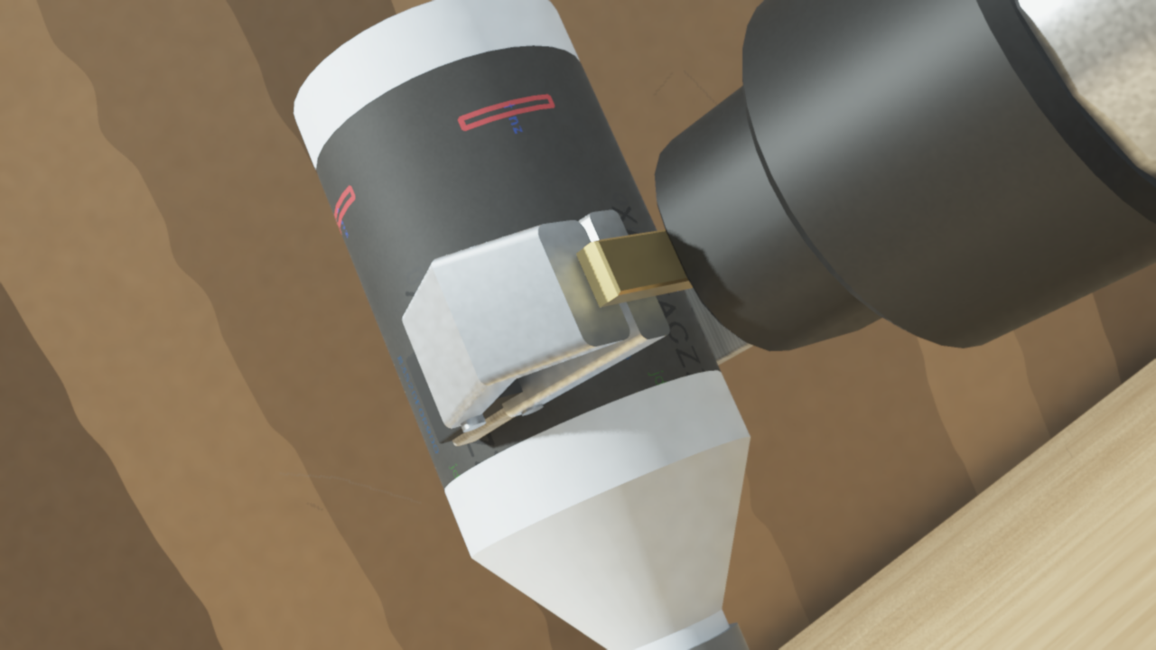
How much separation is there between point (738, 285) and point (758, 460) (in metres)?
0.277

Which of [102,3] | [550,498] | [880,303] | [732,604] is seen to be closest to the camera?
[880,303]

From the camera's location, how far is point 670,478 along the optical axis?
26.1 cm

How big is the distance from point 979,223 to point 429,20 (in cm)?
13.9

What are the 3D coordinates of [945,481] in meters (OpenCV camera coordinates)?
(0.154, 0.066, 0.532)

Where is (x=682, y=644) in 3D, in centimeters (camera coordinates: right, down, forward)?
(2.2, 6.9, 27.2)

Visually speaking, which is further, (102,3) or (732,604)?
(732,604)

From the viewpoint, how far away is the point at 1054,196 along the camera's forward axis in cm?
18.0

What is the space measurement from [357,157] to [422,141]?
1.7cm

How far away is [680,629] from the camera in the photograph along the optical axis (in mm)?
273

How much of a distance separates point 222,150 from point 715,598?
0.209 metres

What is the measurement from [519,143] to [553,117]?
0.037 feet

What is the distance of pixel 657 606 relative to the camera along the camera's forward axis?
0.883ft

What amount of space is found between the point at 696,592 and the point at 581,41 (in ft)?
0.743

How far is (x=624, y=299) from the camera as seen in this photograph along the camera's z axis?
221 mm

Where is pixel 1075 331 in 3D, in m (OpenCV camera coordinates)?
(0.219, 0.003, 0.556)

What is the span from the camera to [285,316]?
400 mm

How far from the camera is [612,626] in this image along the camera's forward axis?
0.273 m

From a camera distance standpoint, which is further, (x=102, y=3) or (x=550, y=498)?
(x=102, y=3)

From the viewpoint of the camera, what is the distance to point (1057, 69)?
17.5 centimetres

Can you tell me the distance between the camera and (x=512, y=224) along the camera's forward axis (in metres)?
0.268

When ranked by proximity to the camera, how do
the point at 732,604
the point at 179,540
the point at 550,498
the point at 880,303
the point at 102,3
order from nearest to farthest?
1. the point at 880,303
2. the point at 550,498
3. the point at 102,3
4. the point at 179,540
5. the point at 732,604
